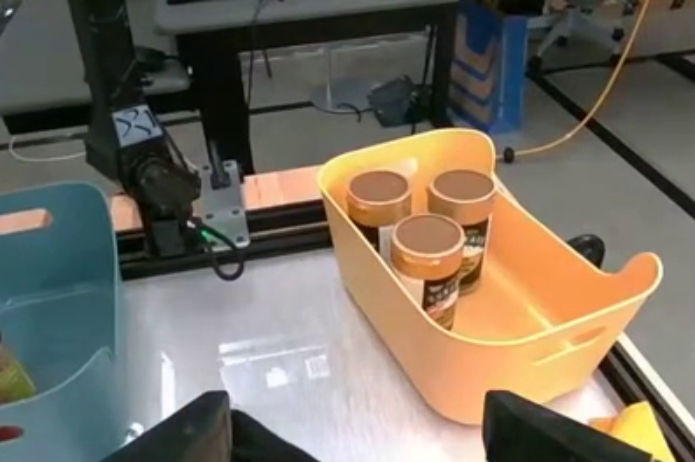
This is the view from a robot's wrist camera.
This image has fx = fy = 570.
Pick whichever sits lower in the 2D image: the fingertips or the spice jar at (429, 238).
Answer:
The fingertips.
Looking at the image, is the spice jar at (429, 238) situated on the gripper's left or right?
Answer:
Right.
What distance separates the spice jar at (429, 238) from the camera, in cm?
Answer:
45.1 cm.
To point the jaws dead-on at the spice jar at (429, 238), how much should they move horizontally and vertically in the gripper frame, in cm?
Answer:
Right 8.3 cm, down 4.6 cm.
